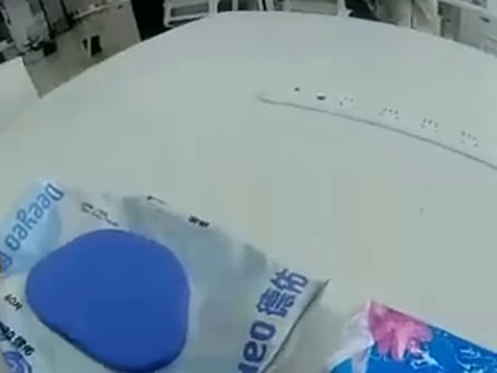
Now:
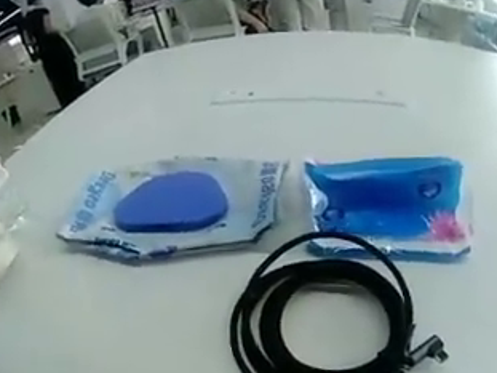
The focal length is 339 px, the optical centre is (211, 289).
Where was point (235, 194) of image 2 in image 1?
[206, 325]
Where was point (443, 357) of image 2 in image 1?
out of view
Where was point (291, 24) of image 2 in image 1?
[400, 20]
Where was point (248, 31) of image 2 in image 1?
[352, 14]
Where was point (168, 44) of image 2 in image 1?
[266, 7]
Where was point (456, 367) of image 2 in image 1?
out of view
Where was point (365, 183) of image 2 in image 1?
out of view
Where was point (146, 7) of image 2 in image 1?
out of view
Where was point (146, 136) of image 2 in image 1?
[153, 130]
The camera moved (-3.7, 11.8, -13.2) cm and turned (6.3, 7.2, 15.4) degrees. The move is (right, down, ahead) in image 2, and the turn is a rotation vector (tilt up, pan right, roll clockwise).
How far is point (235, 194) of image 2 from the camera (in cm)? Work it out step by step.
In image 1: (206, 325)
Lens distortion: small
Without the rotation = (206, 325) rotated by (-6.3, -7.2, -15.4) degrees = (178, 369)
Shift in y = 369 - 194 = 175 px
Pixels from centre = 369 - 289 = 80 px
Depth = (focal length * move down - pixels from centre * move ahead) / shift = (339 * 11.8 - 80 * (-13.2)) / 175 = (4000.2 - (-1056)) / 175 = 5056.2 / 175 = 28.9 cm
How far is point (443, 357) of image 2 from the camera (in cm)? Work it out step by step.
In image 1: out of view, so can't triangulate
Depth by eye ≈ 15.5 cm
